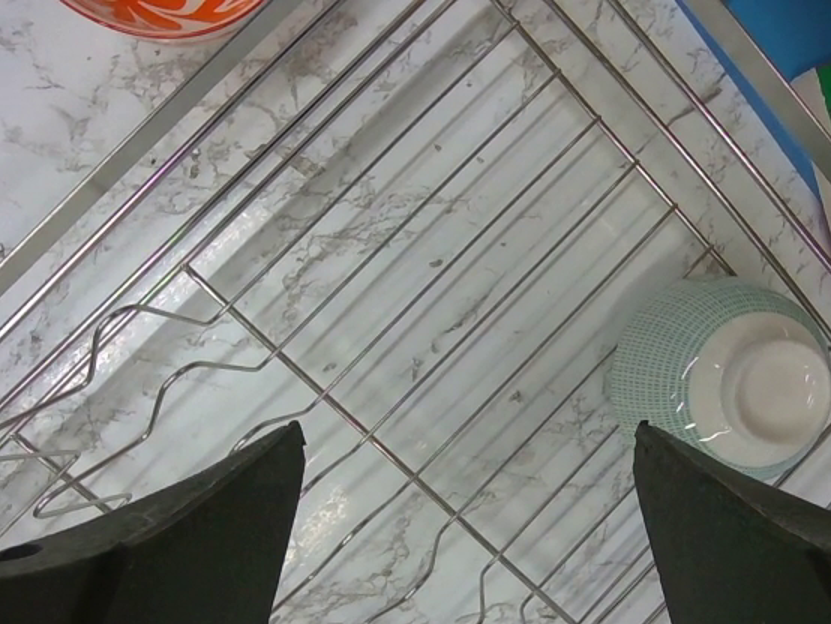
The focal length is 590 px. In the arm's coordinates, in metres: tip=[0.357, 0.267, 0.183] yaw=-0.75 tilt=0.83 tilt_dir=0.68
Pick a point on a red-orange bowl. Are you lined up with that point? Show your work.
Red-orange bowl: at (171, 29)
Spot straight below the gripper: (420, 386)
Error right in the picture ≈ -0.108 m
Error up in the picture ≈ 0.158 m
Picture right, in the arm's axes = (cos(yaw), sin(yaw)) = (cos(-0.75), sin(-0.75)) = (0.732, -0.682)
Picture up, in the arm's axes = (-sin(yaw), cos(yaw)) = (0.682, 0.732)
Move = error right * picture right + error up * picture up = -0.108 * (0.732, -0.682) + 0.158 * (0.682, 0.732) = (0.029, 0.189) m
Goal = tip + move = (0.357, 0.267) + (0.029, 0.189) = (0.386, 0.456) m
Distance to move = sqrt(0.029^2 + 0.189^2) = 0.191 m
Lined up (within 0.02 m)? 0.191 >= 0.02, so no
